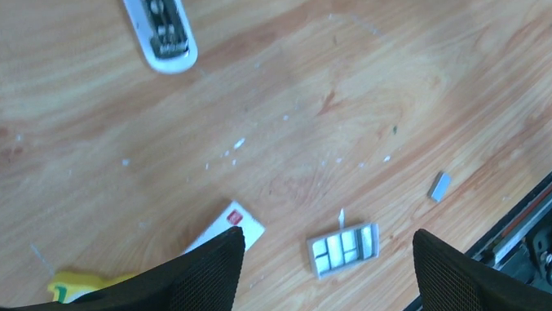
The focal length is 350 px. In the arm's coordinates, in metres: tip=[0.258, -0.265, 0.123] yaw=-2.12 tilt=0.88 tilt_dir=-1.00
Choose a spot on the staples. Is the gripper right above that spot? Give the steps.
Staples: pixel (343, 249)
Spot straight below the gripper: (253, 198)
Gap right in the picture ≈ 0.072 m
Gap up in the picture ≈ -0.044 m
Picture right, in the arm's axes = (cos(yaw), sin(yaw)) = (cos(-2.12), sin(-2.12)) = (-0.522, -0.853)
Picture up, in the arm's axes = (-sin(yaw), cos(yaw)) = (0.853, -0.522)
Move = gap right × picture right + gap up × picture up = 0.072 × (-0.522, -0.853) + (-0.044) × (0.853, -0.522) = (-0.075, -0.038) m
Goal = tip + move = (0.258, -0.265) + (-0.075, -0.038) = (0.183, -0.303) m
Length of the move = √((-0.075)² + (-0.038)²) = 0.084 m
Lined up (within 0.02 m)? 0.084 ≥ 0.02, so no
